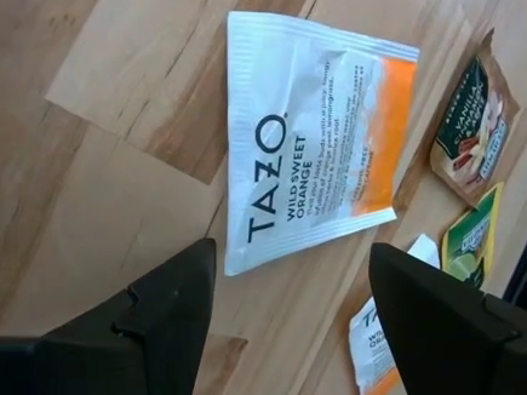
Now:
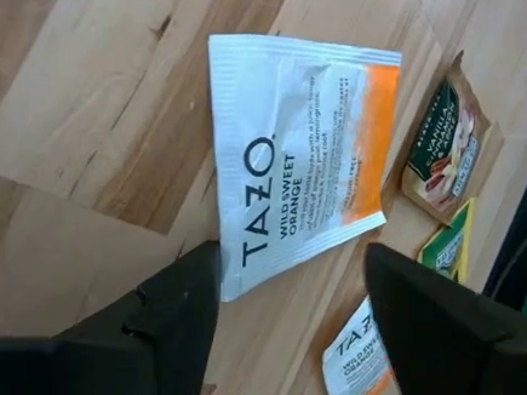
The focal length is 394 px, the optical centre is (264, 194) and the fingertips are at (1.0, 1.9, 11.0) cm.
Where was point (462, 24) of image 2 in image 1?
[493, 3]
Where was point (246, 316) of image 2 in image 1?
[274, 279]
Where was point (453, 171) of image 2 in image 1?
[481, 152]
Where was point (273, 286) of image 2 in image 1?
[294, 258]
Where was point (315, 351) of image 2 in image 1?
[343, 318]
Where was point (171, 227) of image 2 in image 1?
[213, 178]
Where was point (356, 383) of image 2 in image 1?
[381, 357]
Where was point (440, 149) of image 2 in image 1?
[468, 128]
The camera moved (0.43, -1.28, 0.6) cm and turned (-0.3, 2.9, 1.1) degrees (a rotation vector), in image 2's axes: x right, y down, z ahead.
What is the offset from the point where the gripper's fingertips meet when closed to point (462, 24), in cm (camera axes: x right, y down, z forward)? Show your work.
In image 1: (493, 3)
Lens distortion: small
Without the rotation = (493, 3) rotated by (0.3, -2.9, -1.1) degrees = (464, 2)
Parallax in y = 2 − 24 = -22 px
Pixels from centre = 2 − 194 = -192 px
Depth = (focal length × move down − pixels from centre × move ahead) ÷ parallax = (394 × (-1.28) − (-192) × 0.6) ÷ (-22) = (-504.32 − (-115.2)) ÷ (-22) = -389.12 ÷ (-22) = 17.7 cm
Right of the camera = (x − centre x) × depth ÷ focal length = (462 − 264) × 17.7 ÷ 394 = 8.9 cm
Down from the camera = (y − centre y) × depth ÷ focal length = (24 − 194) × 17.7 ÷ 394 = -7.6 cm
From the fingertips = (right, down, depth) − fingertips = (8.9, -7.6, 17.7) − (1.0, 1.9, 11.0) = (7.9, -9.5, 6.7) cm
Between the fingers? no
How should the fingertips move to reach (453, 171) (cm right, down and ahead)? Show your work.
In image 1: (481, 152)
Lens distortion: small
Without the rotation = (481, 152) rotated by (0.3, -2.9, -1.1) degrees = (455, 147)
Parallax in y = 147 − 171 = -24 px
Pixels from centre = 147 − 194 = -47 px
Depth = (focal length × move down − pixels from centre × move ahead) ÷ parallax = (394 × (-1.28) − (-47) × 0.6) ÷ (-24) = (-504.32 − (-28.2)) ÷ (-24) = -476.12 ÷ (-24) = 19.8 cm
Right of the camera = (x − centre x) × depth ÷ focal length = (453 − 264) × 19.8 ÷ 394 = 9.5 cm
Down from the camera = (y − centre y) × depth ÷ focal length = (171 − 194) × 19.8 ÷ 394 = -1.2 cm
From the fingertips = (right, down, depth) − fingertips = (9.5, -1.2, 19.8) − (1.0, 1.9, 11.0) = (8.5, -3.1, 8.8) cm
Between the fingers? no
